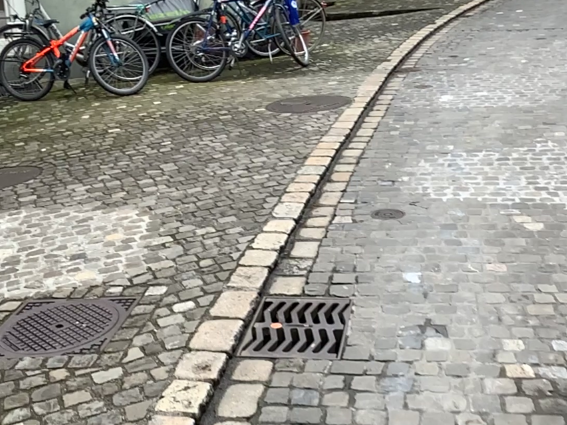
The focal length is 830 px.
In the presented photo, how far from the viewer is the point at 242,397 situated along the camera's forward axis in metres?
2.69

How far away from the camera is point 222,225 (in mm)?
4199

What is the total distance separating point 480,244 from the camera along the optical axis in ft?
12.6

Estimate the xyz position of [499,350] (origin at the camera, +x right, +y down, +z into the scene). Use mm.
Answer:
(767, 487, 2895)

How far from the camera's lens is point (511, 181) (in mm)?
4668

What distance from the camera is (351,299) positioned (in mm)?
3363

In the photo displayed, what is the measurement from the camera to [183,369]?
2.79m

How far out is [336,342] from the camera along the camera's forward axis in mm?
3023

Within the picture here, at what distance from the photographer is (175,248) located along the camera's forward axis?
3942 mm

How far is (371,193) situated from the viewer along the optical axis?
4577 mm
